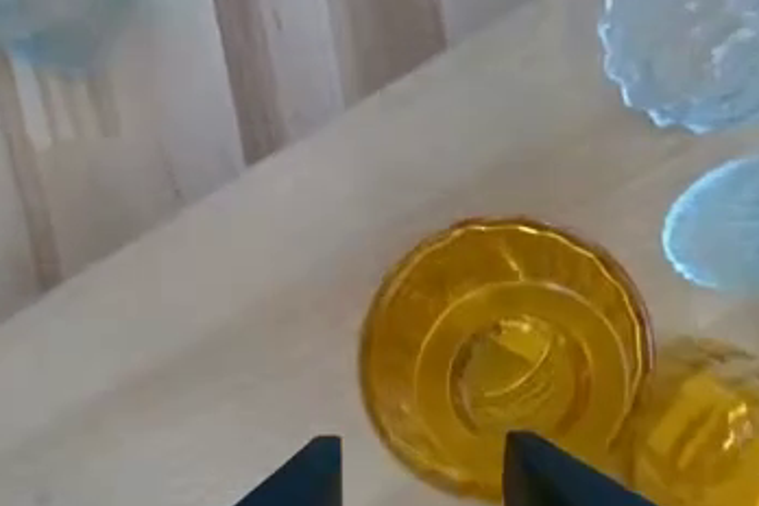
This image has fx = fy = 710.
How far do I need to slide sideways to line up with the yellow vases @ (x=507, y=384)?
2.2 cm to the right
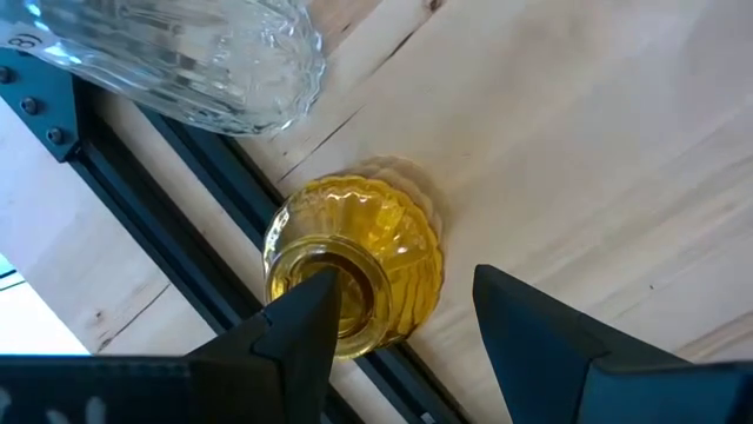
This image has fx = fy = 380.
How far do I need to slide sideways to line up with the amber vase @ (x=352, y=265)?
1.8 cm to the left
